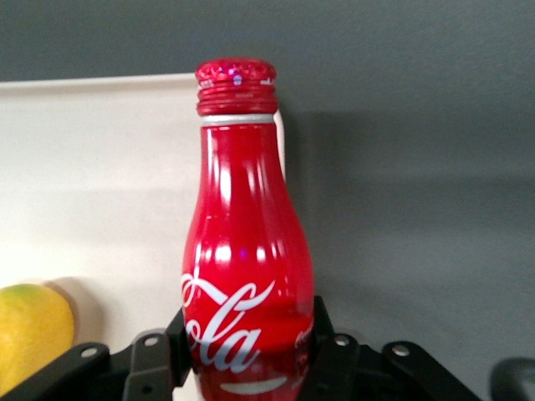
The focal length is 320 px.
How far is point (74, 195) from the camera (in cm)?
19.9
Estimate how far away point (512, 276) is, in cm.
18.8
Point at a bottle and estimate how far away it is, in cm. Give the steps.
Location: (247, 279)
Edges: (190, 229), (302, 229)
Size in the image = 302 − 190 = 112 px
Actual size ≈ 3.8 cm
Distance = focal length × actual size / size in the image = 320 × 3.8 / 112 = 10.9 cm
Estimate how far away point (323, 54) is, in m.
0.182
